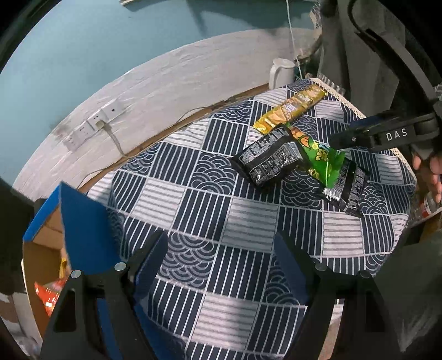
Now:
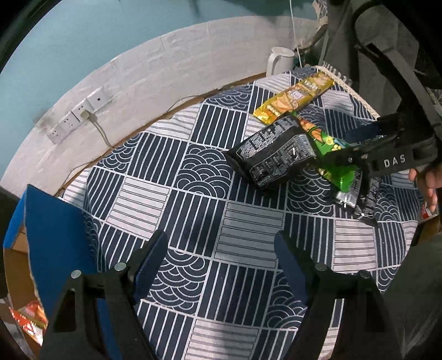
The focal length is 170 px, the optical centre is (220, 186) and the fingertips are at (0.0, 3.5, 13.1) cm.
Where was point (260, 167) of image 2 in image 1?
[258, 169]
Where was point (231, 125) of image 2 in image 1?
[235, 136]
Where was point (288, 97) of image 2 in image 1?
[282, 110]
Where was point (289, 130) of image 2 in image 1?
[281, 139]
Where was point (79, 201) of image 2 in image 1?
[103, 199]
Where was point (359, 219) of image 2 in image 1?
[345, 211]
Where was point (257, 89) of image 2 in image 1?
[256, 104]
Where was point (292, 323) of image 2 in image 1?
[287, 300]
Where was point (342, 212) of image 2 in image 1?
[330, 206]
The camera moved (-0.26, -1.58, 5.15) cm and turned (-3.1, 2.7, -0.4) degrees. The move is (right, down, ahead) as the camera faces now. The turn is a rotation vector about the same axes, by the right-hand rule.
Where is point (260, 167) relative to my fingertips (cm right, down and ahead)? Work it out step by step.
In image 1: (258, 169)
Lens distortion: small
Without the rotation = (258, 169) rotated by (3.1, -2.7, 0.4) degrees = (250, 160)
Disparity in x = 250 − 260 = -10 px
Pixels from centre = 250 − 220 = 30 px
Depth = (focal length × move right − pixels from centre × move ahead) / disparity = (170 × (-0.26) − 30 × 5.15) / (-10) = (-44.2 − 154.5) / (-10) = -198.7 / (-10) = 19.9 cm
Right of the camera ≈ 4.9 cm
Down from the camera ≈ -2.3 cm
Offset = (right, down, depth) − fingertips = (4.9, -2.3, 19.9) − (0.0, 3.5, 13.1) = (4.9, -5.8, 6.8) cm
Would closing now pinch that exact spot? no
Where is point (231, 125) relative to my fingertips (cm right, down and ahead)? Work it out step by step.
In image 1: (235, 136)
Lens distortion: small
Without the rotation = (235, 136) rotated by (3.1, -2.7, 0.4) degrees = (228, 126)
Disparity in x = 228 − 231 = -3 px, too small to triangulate
Depth by eye ≈ 24.6 cm
Right of the camera ≈ 1.7 cm
Down from the camera ≈ -9.3 cm
Offset = (right, down, depth) − fingertips = (1.7, -9.3, 24.6) − (0.0, 3.5, 13.1) = (1.7, -12.8, 11.5) cm
Would closing now pinch that exact spot? no
